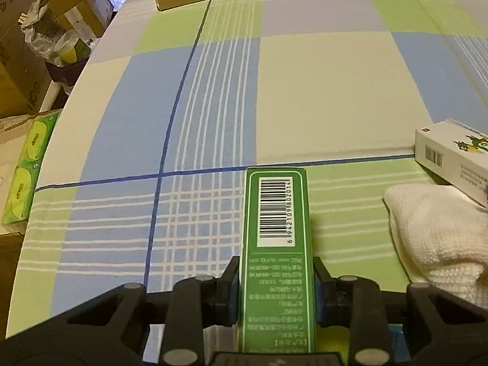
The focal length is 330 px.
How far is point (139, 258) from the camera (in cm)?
19.6
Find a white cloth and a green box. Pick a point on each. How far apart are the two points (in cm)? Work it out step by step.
White cloth: at (467, 252), depth ≈ 13.3 cm
Green box: at (277, 290), depth ≈ 12.3 cm
Gap in the image plane ≈ 8.9 cm
Depth gap = 13.3 − 12.3 = 1.0 cm
Straight-line distance = √(gap in the image plane² + depth gap²) = √(8.9² + 1.0²) = 9.0 cm
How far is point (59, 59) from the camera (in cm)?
73.4
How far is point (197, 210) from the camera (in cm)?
21.4
